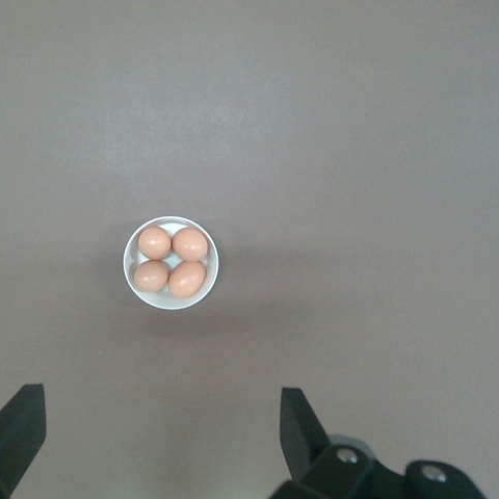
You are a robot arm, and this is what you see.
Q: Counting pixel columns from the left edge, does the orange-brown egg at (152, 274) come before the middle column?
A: yes
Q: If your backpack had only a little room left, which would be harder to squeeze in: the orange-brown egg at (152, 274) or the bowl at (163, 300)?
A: the bowl
